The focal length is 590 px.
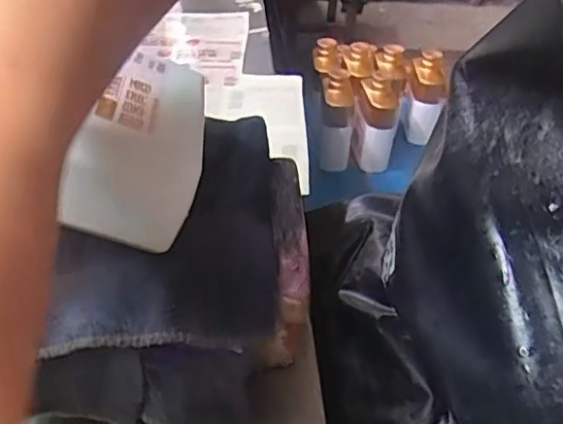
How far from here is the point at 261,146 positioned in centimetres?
34.5

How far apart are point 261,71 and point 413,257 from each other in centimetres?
40.7

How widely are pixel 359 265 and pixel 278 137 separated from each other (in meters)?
0.171

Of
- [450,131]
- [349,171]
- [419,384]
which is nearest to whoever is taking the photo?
[450,131]

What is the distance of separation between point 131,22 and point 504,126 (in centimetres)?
14.8

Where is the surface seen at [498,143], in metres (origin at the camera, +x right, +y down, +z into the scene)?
(0.087, -0.027, 0.237)

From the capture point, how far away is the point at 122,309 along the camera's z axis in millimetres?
251

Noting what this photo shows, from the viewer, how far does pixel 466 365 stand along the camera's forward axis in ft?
0.745

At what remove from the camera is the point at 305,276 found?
28.8 cm

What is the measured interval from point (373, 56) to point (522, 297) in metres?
0.978

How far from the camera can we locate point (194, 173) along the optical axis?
0.242 metres

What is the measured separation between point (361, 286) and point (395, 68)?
0.807 metres

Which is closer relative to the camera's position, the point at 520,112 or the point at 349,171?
the point at 520,112

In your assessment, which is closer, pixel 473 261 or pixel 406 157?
pixel 473 261

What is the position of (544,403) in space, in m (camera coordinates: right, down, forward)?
(0.089, 0.065, 0.200)

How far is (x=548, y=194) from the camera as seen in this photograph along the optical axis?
0.213 m

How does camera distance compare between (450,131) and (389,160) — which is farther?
(389,160)

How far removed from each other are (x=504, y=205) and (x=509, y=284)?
0.099 ft

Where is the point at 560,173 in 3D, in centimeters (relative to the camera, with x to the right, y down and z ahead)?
(9.9, -1.4, 21.0)

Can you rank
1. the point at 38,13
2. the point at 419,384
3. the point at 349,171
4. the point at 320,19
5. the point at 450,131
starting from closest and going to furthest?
1. the point at 38,13
2. the point at 450,131
3. the point at 419,384
4. the point at 349,171
5. the point at 320,19

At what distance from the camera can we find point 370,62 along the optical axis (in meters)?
1.137

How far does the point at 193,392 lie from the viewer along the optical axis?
28.3cm

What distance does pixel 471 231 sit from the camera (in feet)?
0.786
